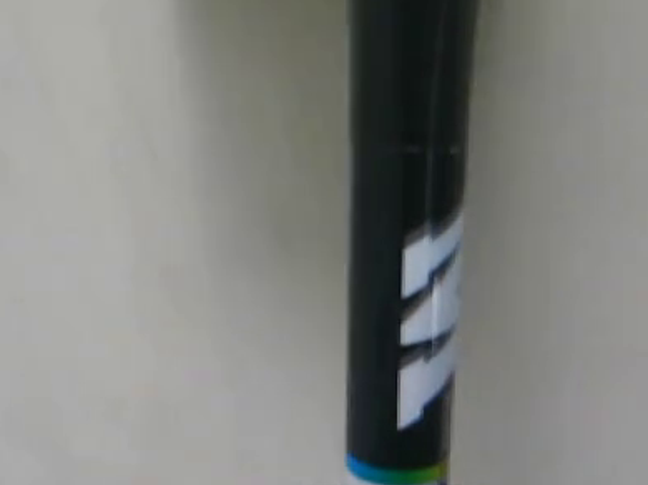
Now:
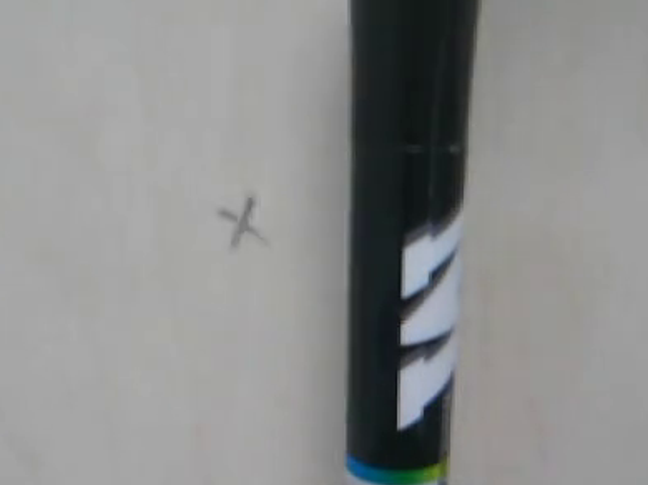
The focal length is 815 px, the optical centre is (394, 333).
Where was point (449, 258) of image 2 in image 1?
moved
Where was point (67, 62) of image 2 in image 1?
out of view
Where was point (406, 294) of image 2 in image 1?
moved
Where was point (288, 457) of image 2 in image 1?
[198, 57]
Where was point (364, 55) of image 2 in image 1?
moved
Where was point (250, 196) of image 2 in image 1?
out of view
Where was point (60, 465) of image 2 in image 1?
[20, 154]
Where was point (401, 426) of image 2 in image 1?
moved
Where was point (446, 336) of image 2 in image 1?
moved
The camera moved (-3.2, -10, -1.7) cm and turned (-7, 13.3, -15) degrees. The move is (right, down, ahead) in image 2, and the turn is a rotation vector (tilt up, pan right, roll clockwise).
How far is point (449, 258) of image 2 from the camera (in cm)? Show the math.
Same point in image 1: it moved, so can't triangulate
Depth by eye ≈ 10.1 cm
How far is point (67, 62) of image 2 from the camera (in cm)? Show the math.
Same point in image 1: out of view, so can't triangulate
Depth by eye ≈ 12.4 cm
